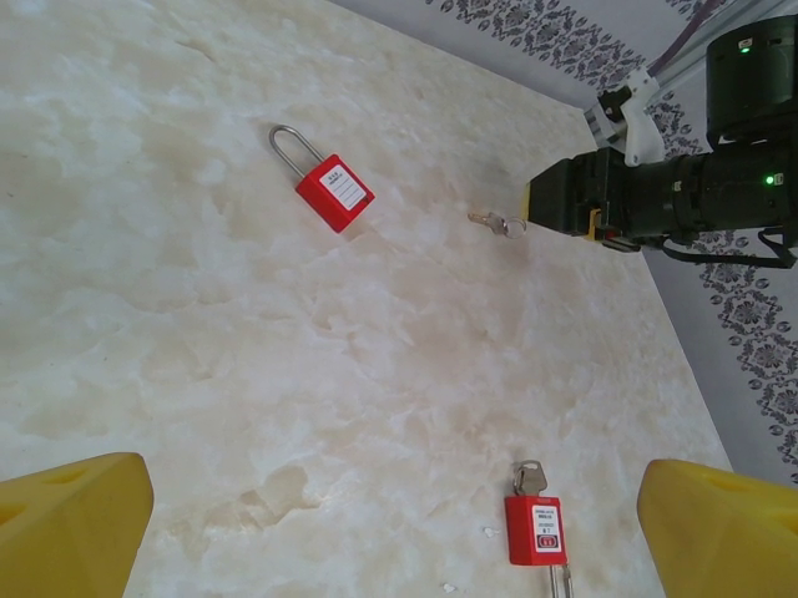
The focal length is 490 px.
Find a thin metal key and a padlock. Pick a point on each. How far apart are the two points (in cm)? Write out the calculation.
Thin metal key: pixel (500, 227), depth ≈ 49.2 cm
Padlock: pixel (331, 187), depth ≈ 34.9 cm
Difference across the image ≈ 15.3 cm
Depth difference = 49.2 - 34.9 = 14.3 cm
Distance = √(difference across the image² + depth difference²) = √(15.3² + 14.3²) = 20.9 cm
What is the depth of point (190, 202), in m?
0.30
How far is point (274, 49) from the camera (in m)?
0.40
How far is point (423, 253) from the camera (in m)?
0.41
